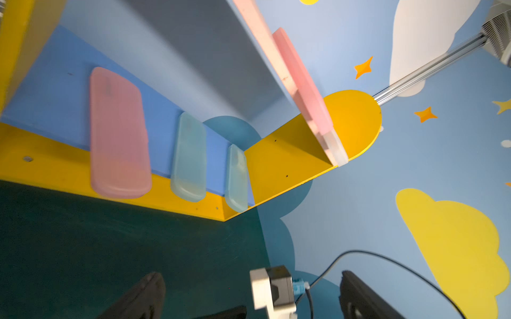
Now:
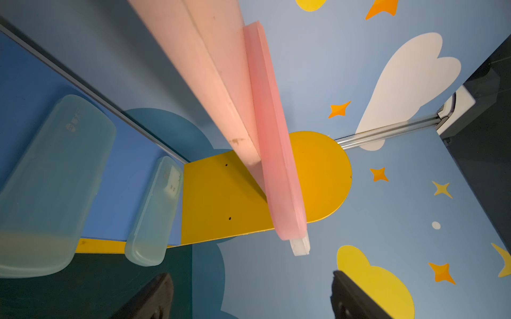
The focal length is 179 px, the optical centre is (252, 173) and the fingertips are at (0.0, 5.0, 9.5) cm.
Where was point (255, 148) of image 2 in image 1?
[293, 81]
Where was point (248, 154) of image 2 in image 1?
[291, 86]
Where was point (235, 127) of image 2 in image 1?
[283, 70]
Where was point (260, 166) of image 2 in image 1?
[298, 92]
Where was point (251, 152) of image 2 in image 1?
[292, 85]
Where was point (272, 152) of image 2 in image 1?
[302, 82]
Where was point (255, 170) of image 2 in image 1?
[296, 96]
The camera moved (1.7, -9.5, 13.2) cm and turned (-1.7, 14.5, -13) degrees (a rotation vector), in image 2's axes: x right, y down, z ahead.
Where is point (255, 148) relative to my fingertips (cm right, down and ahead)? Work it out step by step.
In image 1: (293, 81)
Lens distortion: small, but non-square pixels can throw off triangulation
Depth by eye ≈ 10.9 cm
Right of the camera = (x - centre x) * depth / focal length = (255 - 252) * 10.9 / 179 = 0.2 cm
Down from the camera = (y - centre y) * depth / focal length = (148 - 173) * 10.9 / 179 = -1.5 cm
From the fingertips = (right, down, depth) - fingertips = (0.2, -1.5, 10.9) - (0.0, 5.0, 9.5) = (0.2, -6.5, 1.4) cm
Would the fingertips close on that exact spot? no
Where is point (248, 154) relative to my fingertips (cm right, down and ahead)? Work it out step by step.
In image 1: (291, 86)
Lens distortion: small, but non-square pixels can throw off triangulation
Depth by eye ≈ 11.1 cm
Right of the camera = (x - centre x) * depth / focal length = (248 - 252) * 11.1 / 179 = -0.2 cm
Down from the camera = (y - centre y) * depth / focal length = (154 - 173) * 11.1 / 179 = -1.2 cm
From the fingertips = (right, down, depth) - fingertips = (-0.2, -1.2, 11.1) - (0.0, 5.0, 9.5) = (-0.2, -6.2, 1.6) cm
Would the fingertips close on that exact spot? no
